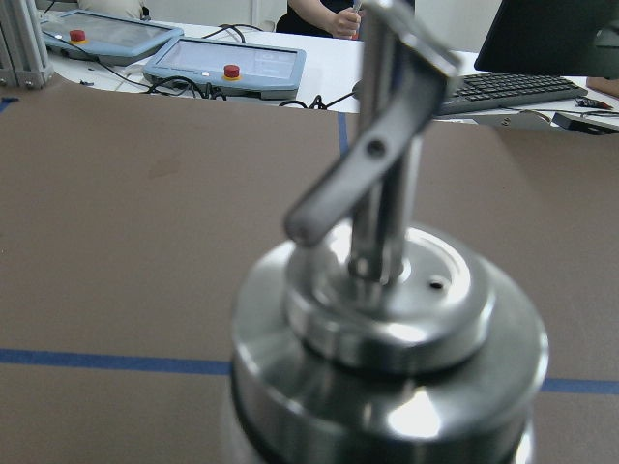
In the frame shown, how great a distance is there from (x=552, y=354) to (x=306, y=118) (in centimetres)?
39.0

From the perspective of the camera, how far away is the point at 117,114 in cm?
53.3

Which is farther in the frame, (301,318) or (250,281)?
(250,281)

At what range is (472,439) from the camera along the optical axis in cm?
11.7

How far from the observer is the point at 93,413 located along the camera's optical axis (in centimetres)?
25.4

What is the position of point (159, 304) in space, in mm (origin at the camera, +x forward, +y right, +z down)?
(320, -108, 53)

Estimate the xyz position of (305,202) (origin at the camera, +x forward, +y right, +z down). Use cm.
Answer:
(11.9, -0.1, -0.7)

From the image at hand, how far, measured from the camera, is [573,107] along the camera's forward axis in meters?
0.970

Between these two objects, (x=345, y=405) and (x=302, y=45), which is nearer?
(x=345, y=405)

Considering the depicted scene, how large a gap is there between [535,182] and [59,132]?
20.99 inches

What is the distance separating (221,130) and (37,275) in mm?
268

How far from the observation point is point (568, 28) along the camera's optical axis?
2.160 feet

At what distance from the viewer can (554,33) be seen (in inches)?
25.87

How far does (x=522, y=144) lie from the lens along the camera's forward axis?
581 mm

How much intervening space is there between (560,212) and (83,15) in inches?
43.44

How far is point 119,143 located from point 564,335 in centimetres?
45.8

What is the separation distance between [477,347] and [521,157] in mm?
492

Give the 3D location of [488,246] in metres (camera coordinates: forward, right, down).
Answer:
(0.410, 0.164, 0.014)

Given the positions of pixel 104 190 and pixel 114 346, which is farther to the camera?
pixel 104 190

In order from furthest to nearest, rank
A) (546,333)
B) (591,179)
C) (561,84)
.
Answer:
(561,84) > (591,179) > (546,333)

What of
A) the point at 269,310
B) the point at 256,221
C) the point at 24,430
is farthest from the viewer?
the point at 256,221

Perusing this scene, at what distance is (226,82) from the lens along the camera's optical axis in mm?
821

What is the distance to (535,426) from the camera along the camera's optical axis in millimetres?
275
